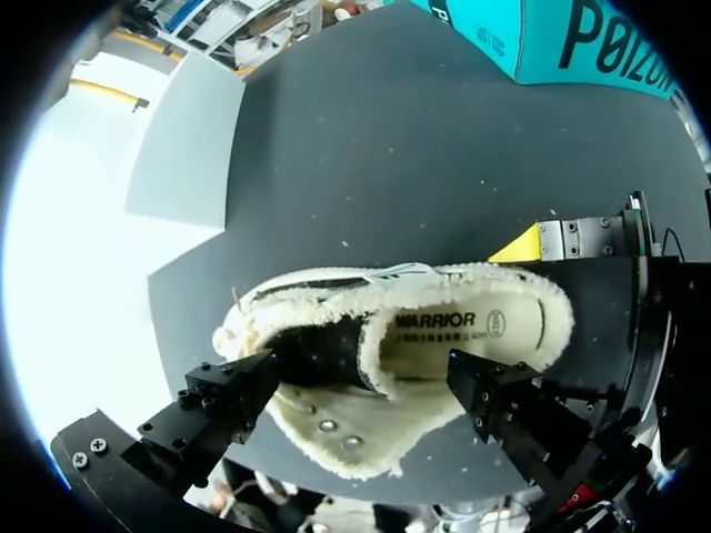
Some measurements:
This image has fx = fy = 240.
[INFO] direct distance pixel (x=429, y=170)–pixel (x=318, y=149) (centimetres): 11.3
[INFO] viewer distance to pixel (x=171, y=188) (centimetres): 18.0
[INFO] distance from pixel (x=171, y=188) to pixel (x=443, y=238) (centimetres): 27.6
[INFO] pixel (x=230, y=305) minus pixel (x=359, y=88) depth (centimetres): 5.6
[INFO] far object pixel (x=318, y=149) vs pixel (x=443, y=238): pixel (x=318, y=149)
[INFO] pixel (x=517, y=121) camera depth (centimetres): 13.5
[INFO] 3D dist pixel (x=359, y=88) to pixel (x=517, y=121) (centimetres): 16.2
[INFO] camera-to-pixel (x=429, y=170) distance (centimetres): 16.8
